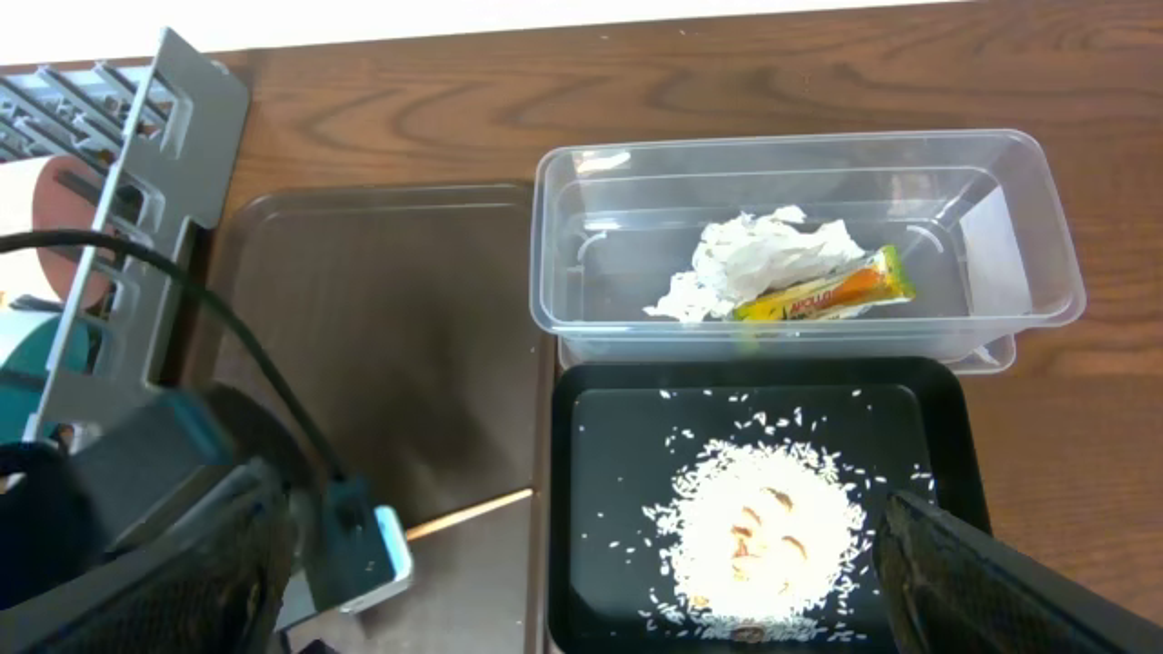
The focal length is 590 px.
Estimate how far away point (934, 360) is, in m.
0.390
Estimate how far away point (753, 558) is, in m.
0.388
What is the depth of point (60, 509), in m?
0.194
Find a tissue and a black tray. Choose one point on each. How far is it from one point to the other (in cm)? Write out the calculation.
Tissue: at (764, 255), depth ≈ 43.8 cm
Black tray: at (600, 453), depth ≈ 42.6 cm
Gap in the image plane ≈ 18.9 cm
Depth gap = 43.8 - 42.6 = 1.2 cm
Total distance = √(gap in the image plane² + depth gap²) = √(18.9² + 1.2²) = 18.9 cm
